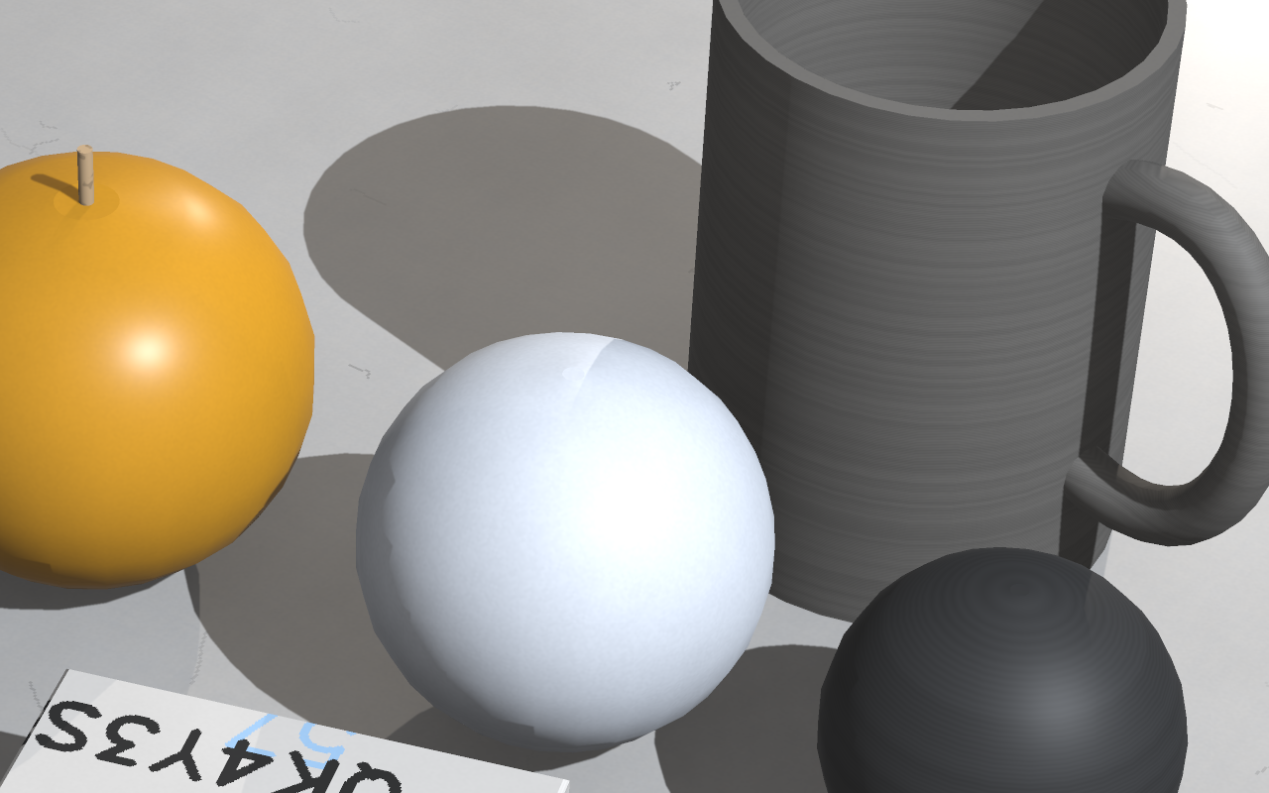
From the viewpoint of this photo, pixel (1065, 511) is 29.6 inches away.
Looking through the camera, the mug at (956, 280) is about 28.0 inches away.
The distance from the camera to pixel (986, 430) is 28.7 inches.
